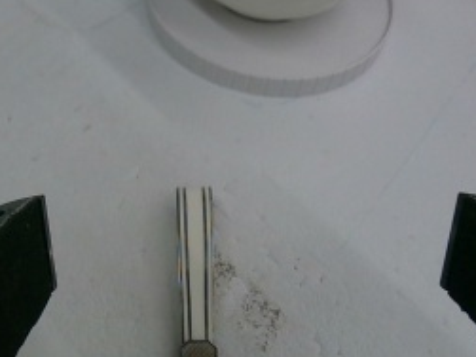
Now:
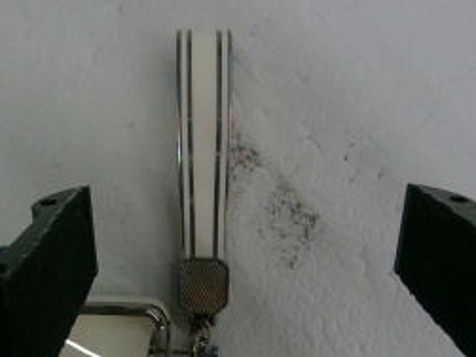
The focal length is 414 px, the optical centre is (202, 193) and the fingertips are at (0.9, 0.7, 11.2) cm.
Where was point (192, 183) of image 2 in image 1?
[188, 284]
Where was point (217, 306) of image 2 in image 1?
out of view
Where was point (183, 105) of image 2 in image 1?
[181, 233]
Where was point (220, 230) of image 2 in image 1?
[210, 319]
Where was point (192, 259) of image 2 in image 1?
[190, 341]
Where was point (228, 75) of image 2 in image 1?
[210, 214]
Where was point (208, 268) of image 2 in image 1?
[202, 348]
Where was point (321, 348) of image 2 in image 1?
out of view
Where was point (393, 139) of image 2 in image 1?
[327, 254]
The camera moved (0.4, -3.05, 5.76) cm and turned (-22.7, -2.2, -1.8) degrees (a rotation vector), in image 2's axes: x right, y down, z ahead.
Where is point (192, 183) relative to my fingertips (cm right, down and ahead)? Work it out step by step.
In image 1: (188, 284)
Lens distortion: small
Without the rotation = (188, 284) rotated by (22.7, 2.2, 1.8) degrees = (204, 118)
Disparity in y = 118 - 183 = -65 px
Pixels from centre = 118 - 193 = -75 px
Depth = (focal length * move down - pixels from centre * move ahead) / disparity = (414 * (-3.05) - (-75) * 5.76) / (-65) = (-1262.7 - (-432)) / (-65) = -830.7 / (-65) = 12.8 cm
Right of the camera = (x - centre x) * depth / focal length = (192 - 202) * 12.8 / 414 = -0.3 cm
Down from the camera = (y - centre y) * depth / focal length = (183 - 193) * 12.8 / 414 = -0.3 cm
From the fingertips = (right, down, depth) - fingertips = (-0.3, -0.3, 12.8) - (0.9, 0.7, 11.2) = (-1.2, -1.0, 1.6) cm
Between the fingers? no
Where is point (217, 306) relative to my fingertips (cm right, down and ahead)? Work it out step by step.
In image 1: out of view, so can't triangulate
Depth ≈ 13.1 cm
Right of the camera = (x - centre x) * depth / focal length = (217 - 202) * 13.1 / 414 = 0.5 cm
Down from the camera = (y - centre y) * depth / focal length = (306 - 193) * 13.1 / 414 = 3.6 cm
From the fingertips = (right, down, depth) - fingertips = (0.5, 3.6, 13.1) - (0.9, 0.7, 11.2) = (-0.4, 2.9, 1.9) cm
Between the fingers? no
